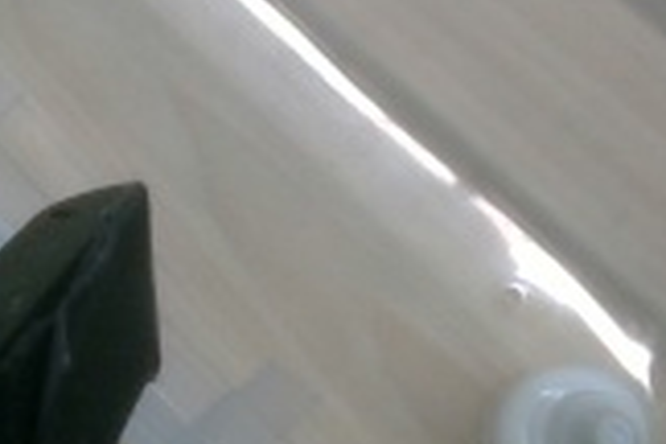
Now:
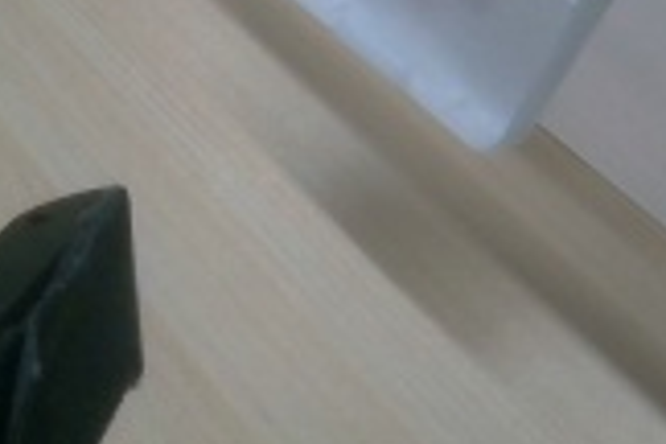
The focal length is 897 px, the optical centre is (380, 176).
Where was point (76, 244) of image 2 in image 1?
on the gripper
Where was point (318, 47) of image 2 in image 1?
out of view
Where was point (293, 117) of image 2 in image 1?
out of view
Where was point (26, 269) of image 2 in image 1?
on the gripper
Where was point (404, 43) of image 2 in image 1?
out of view
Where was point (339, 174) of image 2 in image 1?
out of view
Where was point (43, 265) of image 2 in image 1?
on the gripper
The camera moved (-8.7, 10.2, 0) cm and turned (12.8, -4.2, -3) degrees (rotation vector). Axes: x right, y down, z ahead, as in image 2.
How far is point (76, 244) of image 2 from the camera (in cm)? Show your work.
Same point in image 1: it moves with the camera, so can't triangulate
Depth ≈ 8.4 cm
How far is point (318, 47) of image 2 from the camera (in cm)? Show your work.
Same point in image 1: out of view, so can't triangulate
Depth ≈ 24.7 cm
